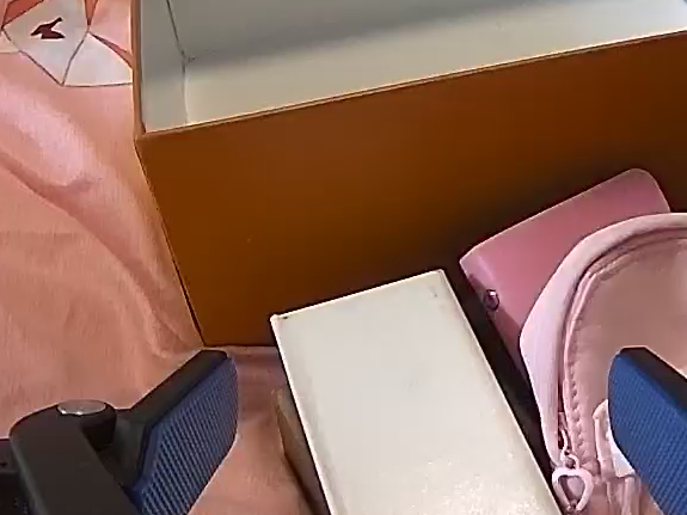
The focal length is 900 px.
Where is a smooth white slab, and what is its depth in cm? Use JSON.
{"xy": [439, 457], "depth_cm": 24.0}
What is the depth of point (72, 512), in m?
0.076
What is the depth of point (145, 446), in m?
0.100
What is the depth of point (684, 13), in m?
0.493
